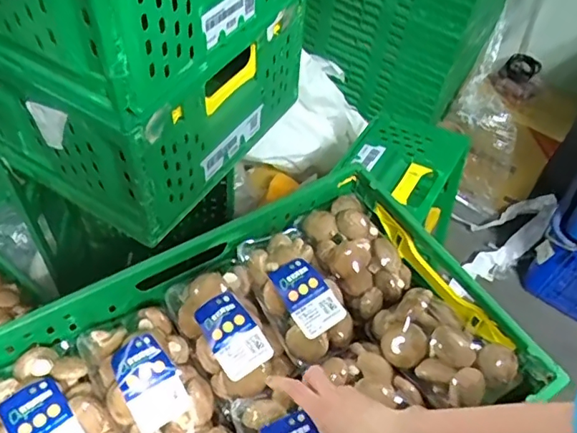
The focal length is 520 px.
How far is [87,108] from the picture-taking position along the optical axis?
0.559 metres

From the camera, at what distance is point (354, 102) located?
4.646 feet

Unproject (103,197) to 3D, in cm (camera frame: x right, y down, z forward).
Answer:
(-24.1, -2.5, 68.4)

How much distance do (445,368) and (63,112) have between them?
1.734ft

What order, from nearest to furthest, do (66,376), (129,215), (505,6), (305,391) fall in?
1. (305,391)
2. (66,376)
3. (129,215)
4. (505,6)

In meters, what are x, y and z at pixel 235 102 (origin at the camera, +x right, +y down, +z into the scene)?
(-0.074, -0.159, 0.733)

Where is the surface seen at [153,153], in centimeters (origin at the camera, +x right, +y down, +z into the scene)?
(-15.6, -7.3, 60.8)

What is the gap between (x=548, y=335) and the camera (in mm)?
1349

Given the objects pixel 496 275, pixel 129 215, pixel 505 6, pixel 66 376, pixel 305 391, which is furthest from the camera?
pixel 496 275

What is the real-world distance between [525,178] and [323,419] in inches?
40.47

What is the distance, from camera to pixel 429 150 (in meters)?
1.025

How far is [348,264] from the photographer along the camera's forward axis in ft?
2.321

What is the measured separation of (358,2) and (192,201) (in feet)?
2.559

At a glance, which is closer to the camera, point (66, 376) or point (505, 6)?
point (66, 376)

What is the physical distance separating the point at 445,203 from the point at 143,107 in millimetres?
785

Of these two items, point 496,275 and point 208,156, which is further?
point 496,275

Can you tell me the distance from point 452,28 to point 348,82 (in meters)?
0.314

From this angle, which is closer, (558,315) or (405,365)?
(405,365)

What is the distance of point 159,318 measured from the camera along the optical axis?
63.3 centimetres

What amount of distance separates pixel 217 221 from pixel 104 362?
2.185ft

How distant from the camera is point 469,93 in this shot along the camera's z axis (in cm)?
127.5

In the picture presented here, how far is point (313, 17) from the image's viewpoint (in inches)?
53.59

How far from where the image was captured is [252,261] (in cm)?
66.8
